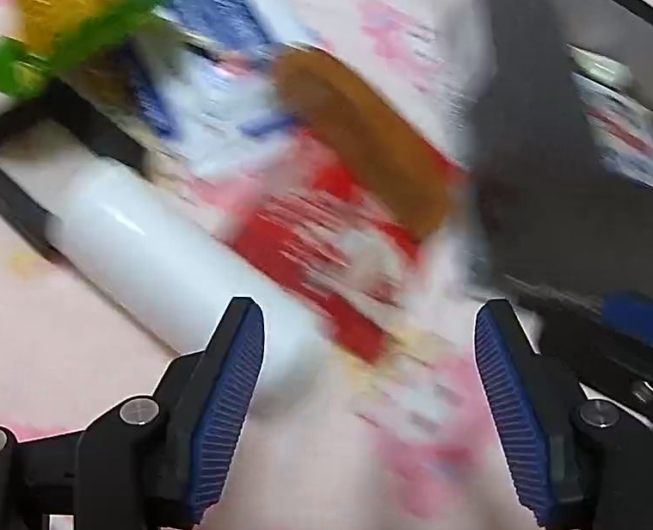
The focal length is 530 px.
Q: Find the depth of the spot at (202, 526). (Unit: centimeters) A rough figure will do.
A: ~17 centimeters.
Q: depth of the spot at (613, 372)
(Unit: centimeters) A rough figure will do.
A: ~12 centimeters.
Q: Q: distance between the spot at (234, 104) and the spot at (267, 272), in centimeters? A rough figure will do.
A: ~9 centimeters.
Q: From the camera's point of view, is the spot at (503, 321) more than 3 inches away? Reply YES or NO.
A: YES.
